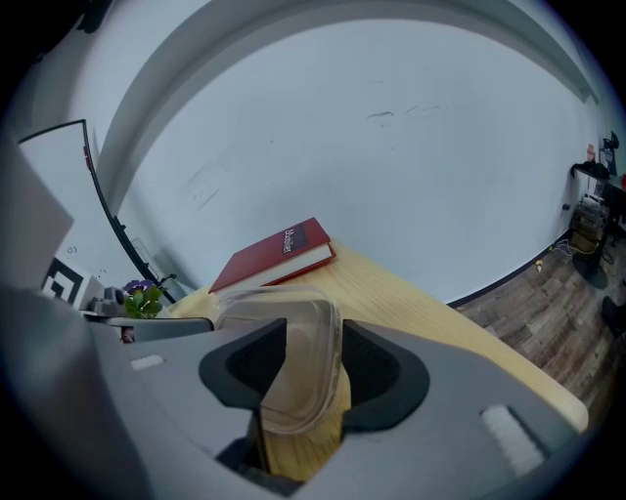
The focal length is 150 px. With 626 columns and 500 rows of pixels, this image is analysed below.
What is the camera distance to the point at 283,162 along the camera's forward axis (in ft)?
1.245

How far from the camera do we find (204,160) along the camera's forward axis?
0.382 meters

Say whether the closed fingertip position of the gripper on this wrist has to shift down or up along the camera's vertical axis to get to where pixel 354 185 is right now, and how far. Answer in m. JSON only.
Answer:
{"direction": "up", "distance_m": 0.227}

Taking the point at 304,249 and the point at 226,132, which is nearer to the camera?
the point at 304,249

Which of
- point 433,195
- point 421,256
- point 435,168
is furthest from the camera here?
point 421,256

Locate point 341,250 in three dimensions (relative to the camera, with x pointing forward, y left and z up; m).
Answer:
(0.281, -0.052, -0.007)

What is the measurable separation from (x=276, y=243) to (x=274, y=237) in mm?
45

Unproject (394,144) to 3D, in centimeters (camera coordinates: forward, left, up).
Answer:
(32.5, -21.7, 28.0)

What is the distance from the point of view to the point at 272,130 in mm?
337

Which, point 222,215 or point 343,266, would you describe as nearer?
point 343,266

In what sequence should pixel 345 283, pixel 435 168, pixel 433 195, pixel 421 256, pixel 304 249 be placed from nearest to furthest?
pixel 345 283, pixel 304 249, pixel 435 168, pixel 433 195, pixel 421 256

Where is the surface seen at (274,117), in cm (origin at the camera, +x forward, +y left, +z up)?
(32.0, 11.1, 35.3)

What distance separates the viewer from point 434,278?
20.09 inches

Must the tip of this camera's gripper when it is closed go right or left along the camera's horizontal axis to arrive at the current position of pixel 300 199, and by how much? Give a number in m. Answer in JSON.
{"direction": "left", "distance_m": 0.035}

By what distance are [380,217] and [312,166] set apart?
0.817ft

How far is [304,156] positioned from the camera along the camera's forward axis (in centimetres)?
36.8

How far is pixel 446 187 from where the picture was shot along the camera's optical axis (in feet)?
1.163

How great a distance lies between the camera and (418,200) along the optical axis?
388mm

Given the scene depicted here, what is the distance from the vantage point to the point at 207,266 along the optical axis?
0.595 meters

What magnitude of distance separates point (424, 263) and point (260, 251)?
1.835 feet

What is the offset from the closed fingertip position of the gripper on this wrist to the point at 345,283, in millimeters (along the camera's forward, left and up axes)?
(100, -51, 0)

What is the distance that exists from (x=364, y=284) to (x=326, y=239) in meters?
0.092

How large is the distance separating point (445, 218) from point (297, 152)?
1.693 feet

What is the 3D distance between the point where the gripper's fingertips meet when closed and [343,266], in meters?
0.146

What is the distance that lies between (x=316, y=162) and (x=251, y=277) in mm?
334

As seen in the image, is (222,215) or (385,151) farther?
(222,215)

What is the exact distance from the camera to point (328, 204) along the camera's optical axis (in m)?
0.425
